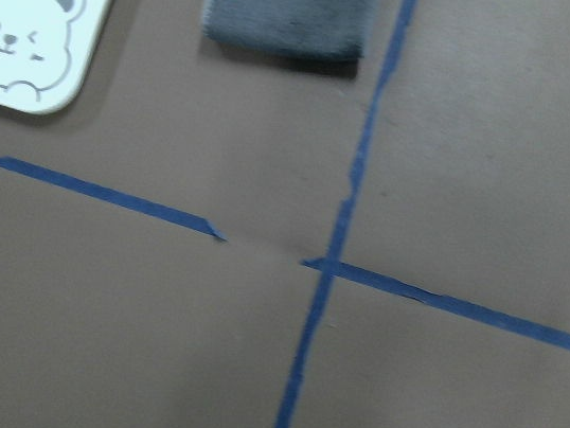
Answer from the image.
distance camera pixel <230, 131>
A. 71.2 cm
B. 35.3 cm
B.
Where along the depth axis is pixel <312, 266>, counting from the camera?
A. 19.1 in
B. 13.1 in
B.
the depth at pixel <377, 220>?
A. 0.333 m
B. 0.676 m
A.
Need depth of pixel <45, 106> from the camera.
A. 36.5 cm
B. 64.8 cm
A.
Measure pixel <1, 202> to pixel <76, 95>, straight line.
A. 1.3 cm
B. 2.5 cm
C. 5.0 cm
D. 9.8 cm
D.
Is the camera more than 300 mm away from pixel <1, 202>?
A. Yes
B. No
A.
